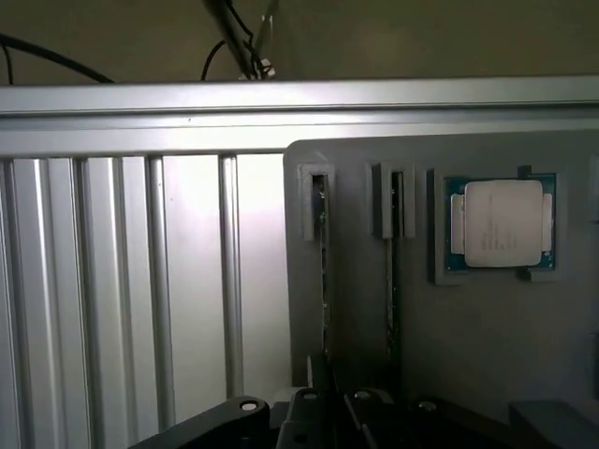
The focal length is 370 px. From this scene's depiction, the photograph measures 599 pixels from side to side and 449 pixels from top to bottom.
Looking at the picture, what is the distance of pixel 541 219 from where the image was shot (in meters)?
0.18

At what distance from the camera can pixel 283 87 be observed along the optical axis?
7.63 inches

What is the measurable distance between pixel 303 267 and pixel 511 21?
46.59 inches

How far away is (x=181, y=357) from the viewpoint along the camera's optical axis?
0.668ft

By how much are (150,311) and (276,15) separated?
104.1cm

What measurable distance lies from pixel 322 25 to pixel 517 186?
1011 millimetres

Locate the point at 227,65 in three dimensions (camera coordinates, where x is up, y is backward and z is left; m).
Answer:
(0.458, -1.029, 0.199)

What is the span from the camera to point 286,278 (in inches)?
7.89

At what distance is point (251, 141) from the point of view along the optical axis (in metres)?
0.20

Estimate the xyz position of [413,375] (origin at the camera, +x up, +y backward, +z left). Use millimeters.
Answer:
(-79, -196, -61)

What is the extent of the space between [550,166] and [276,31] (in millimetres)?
1005

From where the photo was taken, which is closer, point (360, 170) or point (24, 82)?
point (360, 170)

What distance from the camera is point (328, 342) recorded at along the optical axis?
190 mm

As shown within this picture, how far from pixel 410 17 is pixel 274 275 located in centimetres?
107.9

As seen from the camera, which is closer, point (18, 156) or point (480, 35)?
point (18, 156)

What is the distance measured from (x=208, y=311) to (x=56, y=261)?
88 millimetres

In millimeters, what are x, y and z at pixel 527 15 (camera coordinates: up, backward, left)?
(598, -1020, -640)

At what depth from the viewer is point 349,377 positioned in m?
0.20

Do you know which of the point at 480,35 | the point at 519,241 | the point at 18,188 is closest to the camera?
the point at 519,241

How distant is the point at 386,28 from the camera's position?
102.4 cm

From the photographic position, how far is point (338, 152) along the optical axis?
18.7 centimetres

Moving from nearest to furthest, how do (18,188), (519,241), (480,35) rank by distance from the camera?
(519,241), (18,188), (480,35)
